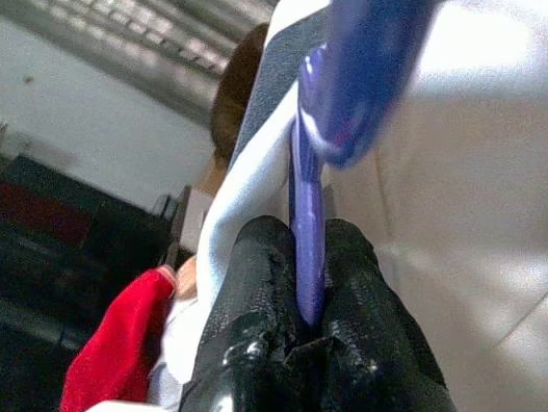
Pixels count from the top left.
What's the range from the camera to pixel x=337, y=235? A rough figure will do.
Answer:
9 cm
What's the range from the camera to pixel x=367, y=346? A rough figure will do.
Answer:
6 cm
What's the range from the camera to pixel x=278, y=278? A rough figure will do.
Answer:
7 cm
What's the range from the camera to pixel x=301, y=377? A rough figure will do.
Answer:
6 cm
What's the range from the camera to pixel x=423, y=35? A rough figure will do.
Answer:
6 cm
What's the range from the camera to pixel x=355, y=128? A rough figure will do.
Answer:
7 cm
